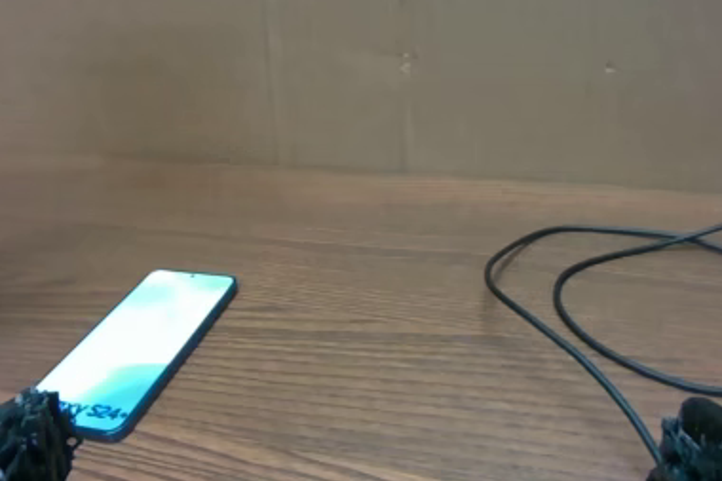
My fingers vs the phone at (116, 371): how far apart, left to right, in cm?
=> left: 16.1
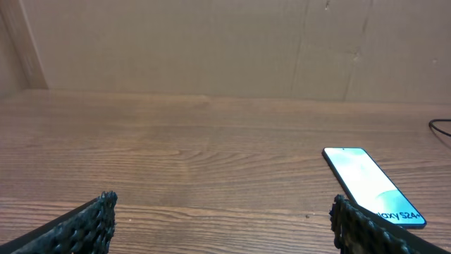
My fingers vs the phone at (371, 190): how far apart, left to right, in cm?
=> right: 20.7
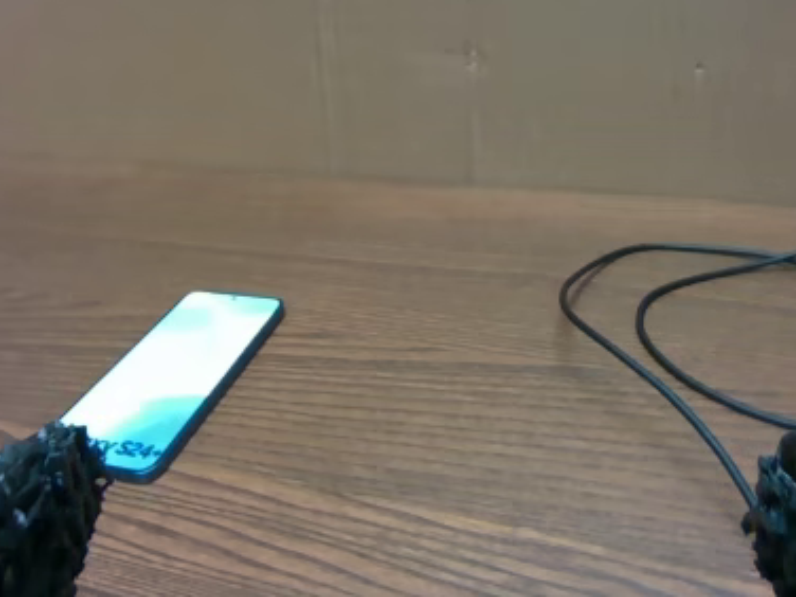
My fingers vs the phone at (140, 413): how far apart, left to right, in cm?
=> left: 16.3
